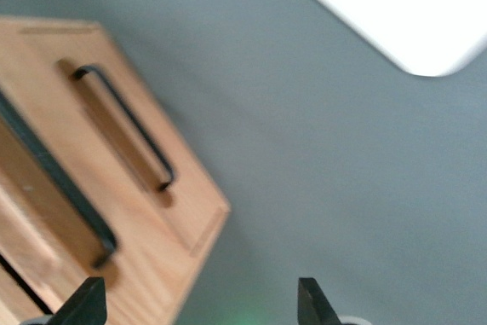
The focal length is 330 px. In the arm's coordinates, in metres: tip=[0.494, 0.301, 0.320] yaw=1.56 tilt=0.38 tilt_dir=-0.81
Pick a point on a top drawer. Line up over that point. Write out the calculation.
Top drawer: pixel (6, 197)
Going straight down, the gripper lands at: (279, 117)
Error right in the image ≈ -0.158 m
Error up in the image ≈ 0.006 m, after correcting for the viewing angle (in raw pixels, the point is below the landing spot)
Image right, in the arm's axes = (cos(yaw), sin(yaw)) = (cos(1.56), sin(1.56)) = (0.011, 1.000)
Image up, in the arm's axes = (-sin(yaw), cos(yaw)) = (-1.000, 0.011)
Move = error right * image right + error up * image up = -0.158 * (0.011, 1.000) + 0.006 * (-1.000, 0.011) = (-0.008, -0.158) m
Goal = tip + move = (0.494, 0.301) + (-0.008, -0.158) = (0.486, 0.143) m
Distance to move = sqrt((-0.008)^2 + (-0.158)^2) = 0.158 m
Already lined up (within 0.02 m)? 0.158 >= 0.02, so no
